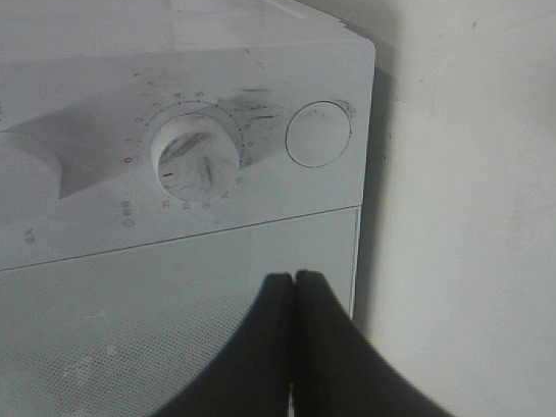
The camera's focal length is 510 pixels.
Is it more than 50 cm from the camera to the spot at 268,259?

nope

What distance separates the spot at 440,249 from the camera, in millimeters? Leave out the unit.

248

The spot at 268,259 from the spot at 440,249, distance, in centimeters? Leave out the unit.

9.1

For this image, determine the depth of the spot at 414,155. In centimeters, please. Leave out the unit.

25.6

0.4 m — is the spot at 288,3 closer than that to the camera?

yep

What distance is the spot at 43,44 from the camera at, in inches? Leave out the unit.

8.5

